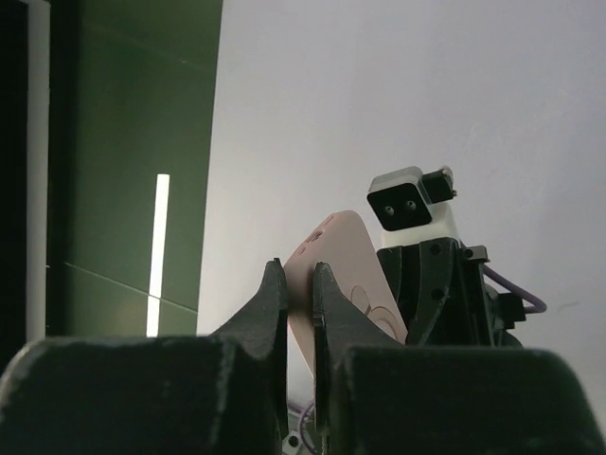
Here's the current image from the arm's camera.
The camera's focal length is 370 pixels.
Is it the case that the surface at (175, 301) lies farther from the camera than the surface at (299, 219)? (Y/N) Y
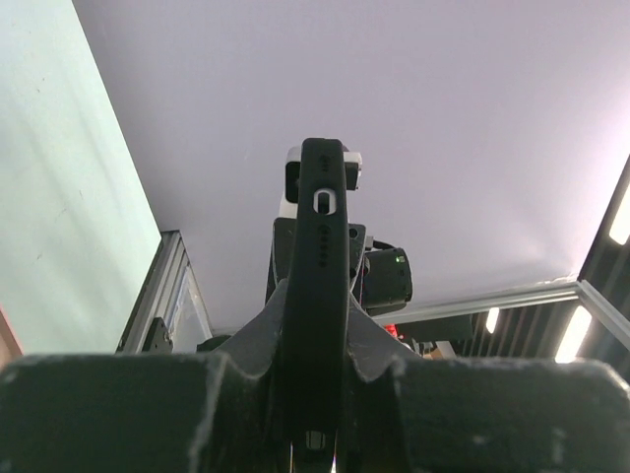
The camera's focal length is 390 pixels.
Is it the case that the surface at (101, 218) lies farther from the camera than the surface at (432, 321)? (Y/N) N
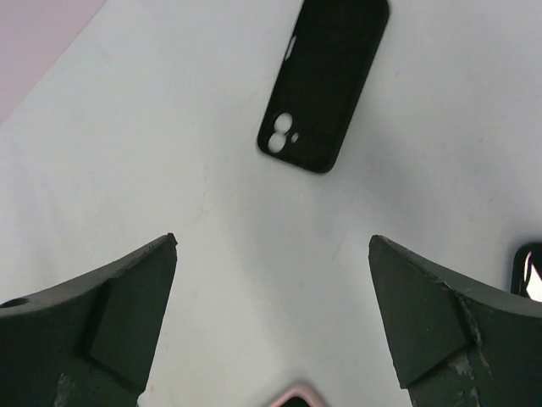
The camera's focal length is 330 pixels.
Is it the case that the surface at (419, 170) lies farther from the camera than the surface at (429, 264)? (Y/N) Y
